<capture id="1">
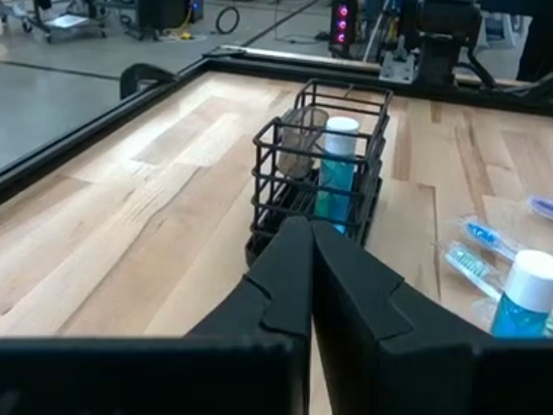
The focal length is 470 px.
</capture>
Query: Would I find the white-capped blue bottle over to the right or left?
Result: right
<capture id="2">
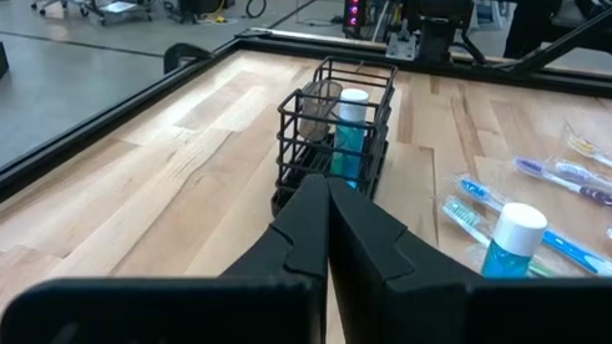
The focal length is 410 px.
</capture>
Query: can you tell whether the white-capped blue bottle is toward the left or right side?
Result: right
